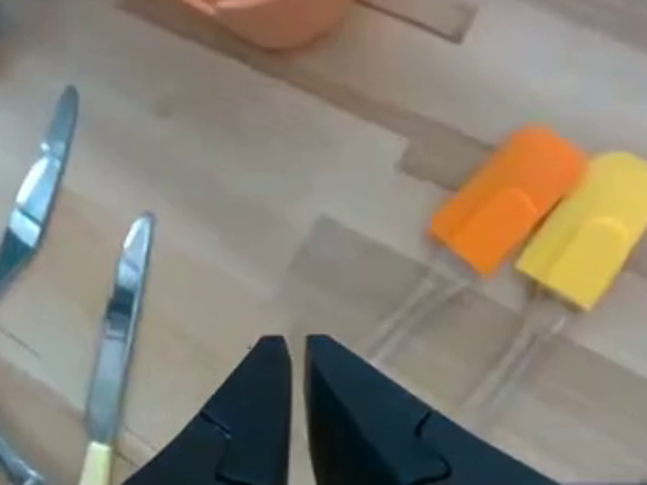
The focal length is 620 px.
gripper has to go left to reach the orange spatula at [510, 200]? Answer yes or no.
No.
